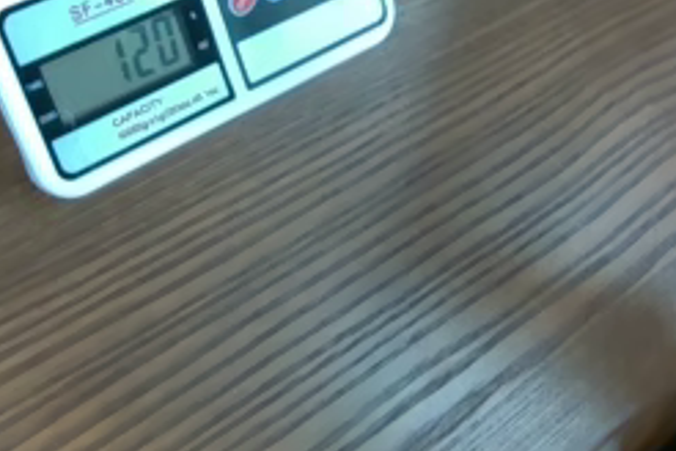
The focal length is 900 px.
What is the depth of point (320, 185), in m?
0.34
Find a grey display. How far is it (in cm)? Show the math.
Pixel: (138, 56)
Edge pixels: (52, 98), (183, 34)
Size in pixels = √((183 - 52)² + (98 - 34)²) = 146 px
Actual size ≈ 4.8 cm
Depth = focal length · actual size / size in pixels = 900 · 4.8 / 146 = 29.6 cm
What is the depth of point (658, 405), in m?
0.44
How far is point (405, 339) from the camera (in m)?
0.36
